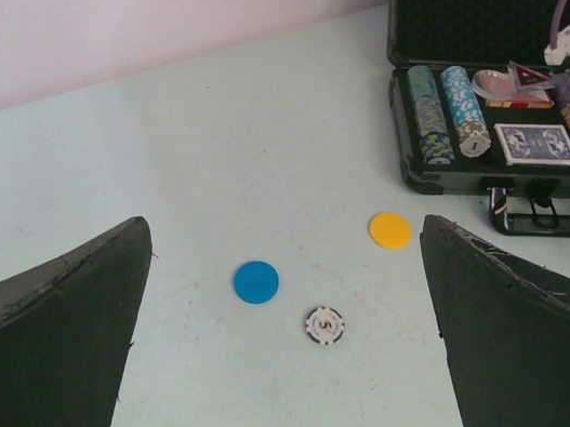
width check, the plain blue disc vs 9 centimetres: is it wider
no
Would you mind estimating how wide the chip seen at x=323, y=320 is, in centimeters?
Probably around 3.9 centimetres.
